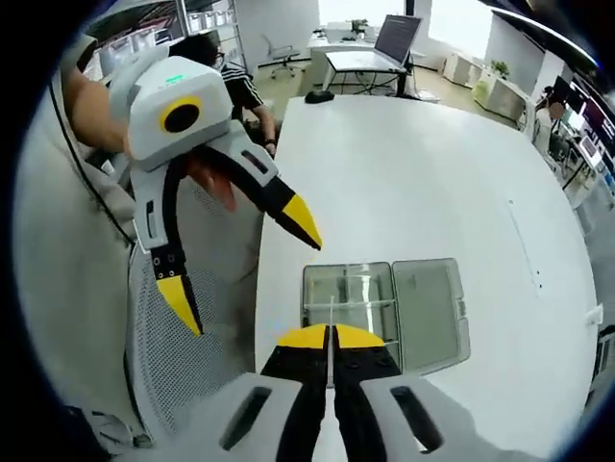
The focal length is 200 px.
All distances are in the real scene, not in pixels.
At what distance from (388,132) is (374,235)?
0.322 meters

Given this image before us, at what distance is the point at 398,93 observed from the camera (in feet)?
2.448

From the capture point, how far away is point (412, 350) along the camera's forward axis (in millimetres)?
225

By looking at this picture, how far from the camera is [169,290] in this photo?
10.3cm

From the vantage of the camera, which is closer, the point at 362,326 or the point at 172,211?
the point at 172,211

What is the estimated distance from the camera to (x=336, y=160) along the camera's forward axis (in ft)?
1.390

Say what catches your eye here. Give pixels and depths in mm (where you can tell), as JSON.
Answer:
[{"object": "thin clear divider", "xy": [332, 310]}, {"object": "clear plastic guide fixture", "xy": [348, 289]}, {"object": "grey mesh seat", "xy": [183, 384]}, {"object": "monitor", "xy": [394, 38]}, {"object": "white table", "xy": [413, 173], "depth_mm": 398}]

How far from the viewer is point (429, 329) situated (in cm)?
23.9

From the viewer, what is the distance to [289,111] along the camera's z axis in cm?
55.4

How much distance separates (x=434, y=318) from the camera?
24.6cm

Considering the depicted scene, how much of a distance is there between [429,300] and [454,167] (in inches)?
13.69

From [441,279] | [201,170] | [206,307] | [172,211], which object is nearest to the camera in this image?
[172,211]

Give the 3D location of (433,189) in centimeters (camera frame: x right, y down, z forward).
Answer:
(23.5, -9.6, 37.7)

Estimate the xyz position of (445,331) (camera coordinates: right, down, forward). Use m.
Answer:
(0.180, 0.143, 0.234)

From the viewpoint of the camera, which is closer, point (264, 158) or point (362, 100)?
point (264, 158)

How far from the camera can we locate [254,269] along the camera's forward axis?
1.098ft

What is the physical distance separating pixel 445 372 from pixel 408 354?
0.286 ft

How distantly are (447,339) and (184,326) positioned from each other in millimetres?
371
